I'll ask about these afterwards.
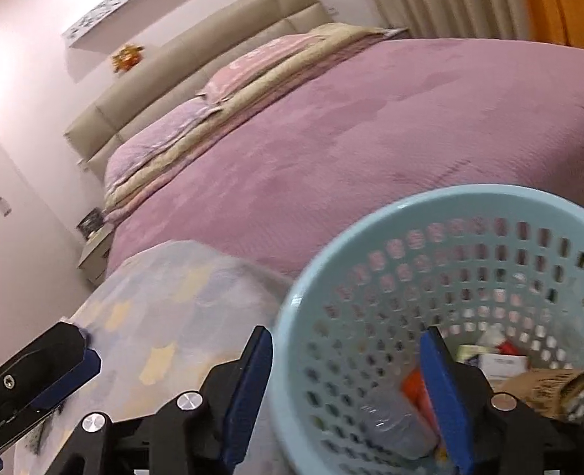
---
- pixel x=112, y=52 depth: 71.0 inches
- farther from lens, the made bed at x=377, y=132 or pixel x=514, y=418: The made bed at x=377, y=132
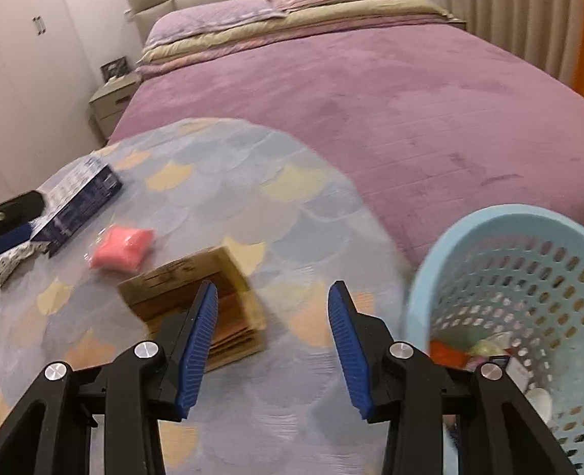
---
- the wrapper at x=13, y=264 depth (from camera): 10.5 inches
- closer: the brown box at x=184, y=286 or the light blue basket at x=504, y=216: The brown box
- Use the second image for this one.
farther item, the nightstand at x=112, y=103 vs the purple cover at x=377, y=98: The nightstand
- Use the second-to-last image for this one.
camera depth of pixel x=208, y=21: 72.2 inches
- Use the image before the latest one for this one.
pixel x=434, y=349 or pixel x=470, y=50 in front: Pixel x=434, y=349
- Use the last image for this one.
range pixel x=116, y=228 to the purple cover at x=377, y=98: 28.2 inches
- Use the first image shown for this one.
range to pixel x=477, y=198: 9.8 inches
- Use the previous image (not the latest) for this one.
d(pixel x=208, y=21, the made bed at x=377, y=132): 67.9 inches
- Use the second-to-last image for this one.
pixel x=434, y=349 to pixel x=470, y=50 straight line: 47.8 inches
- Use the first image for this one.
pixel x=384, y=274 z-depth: 11.6 inches
